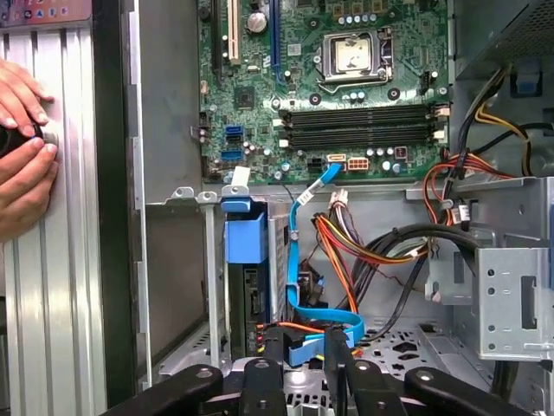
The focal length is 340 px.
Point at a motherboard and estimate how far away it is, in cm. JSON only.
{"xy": [312, 84], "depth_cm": 34.6}
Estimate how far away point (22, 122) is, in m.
0.380
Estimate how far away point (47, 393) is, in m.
0.422
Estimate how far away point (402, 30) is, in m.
0.331
